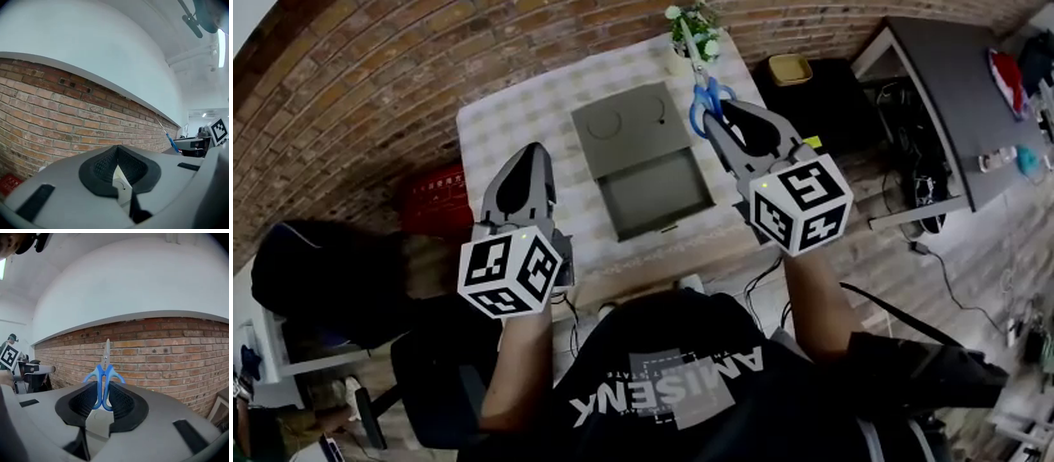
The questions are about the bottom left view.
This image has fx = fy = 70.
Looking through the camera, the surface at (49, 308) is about 741 mm away.
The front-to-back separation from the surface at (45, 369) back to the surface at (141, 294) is 204 mm.
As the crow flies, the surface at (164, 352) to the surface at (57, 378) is 1373 mm.
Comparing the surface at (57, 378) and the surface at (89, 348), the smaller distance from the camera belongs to the surface at (89, 348).
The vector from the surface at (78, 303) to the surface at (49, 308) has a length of 851 mm.
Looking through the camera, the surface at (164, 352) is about 437 mm away.
